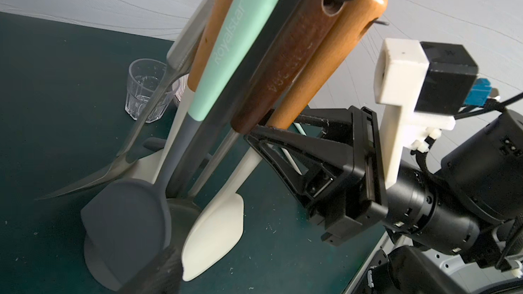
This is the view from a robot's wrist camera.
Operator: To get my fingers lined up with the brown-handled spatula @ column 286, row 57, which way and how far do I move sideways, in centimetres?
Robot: I'd say 0.2 cm left.
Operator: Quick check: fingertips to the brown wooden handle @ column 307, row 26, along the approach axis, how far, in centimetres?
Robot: About 5.8 cm, forward only.
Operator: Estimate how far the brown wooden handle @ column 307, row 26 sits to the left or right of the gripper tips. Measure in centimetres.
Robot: That's 0.8 cm right.
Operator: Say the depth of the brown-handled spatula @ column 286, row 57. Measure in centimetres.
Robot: About 12.2 cm from the camera.
